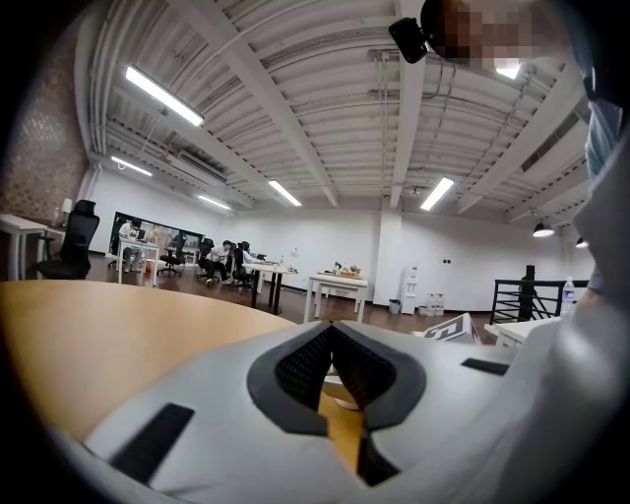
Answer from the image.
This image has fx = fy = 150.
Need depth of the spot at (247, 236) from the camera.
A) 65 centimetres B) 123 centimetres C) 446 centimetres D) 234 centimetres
C) 446 centimetres
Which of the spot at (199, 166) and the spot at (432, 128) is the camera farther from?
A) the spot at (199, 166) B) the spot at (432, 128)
A) the spot at (199, 166)
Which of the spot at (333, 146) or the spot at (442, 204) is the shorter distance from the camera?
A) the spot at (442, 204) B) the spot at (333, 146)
B) the spot at (333, 146)
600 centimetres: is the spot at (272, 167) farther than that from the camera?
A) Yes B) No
B) No
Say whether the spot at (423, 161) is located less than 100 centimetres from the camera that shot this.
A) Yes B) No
B) No
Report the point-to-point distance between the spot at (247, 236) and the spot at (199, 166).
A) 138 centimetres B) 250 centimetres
B) 250 centimetres
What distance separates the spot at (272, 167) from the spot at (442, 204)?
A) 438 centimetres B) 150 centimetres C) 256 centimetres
A) 438 centimetres
